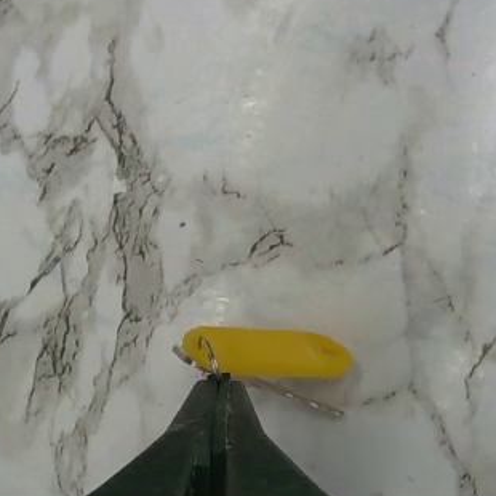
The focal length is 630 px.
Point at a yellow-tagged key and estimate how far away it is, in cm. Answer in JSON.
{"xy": [268, 352], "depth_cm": 16.9}
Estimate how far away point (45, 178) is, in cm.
20.3
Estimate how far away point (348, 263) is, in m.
0.18
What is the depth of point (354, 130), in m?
0.18
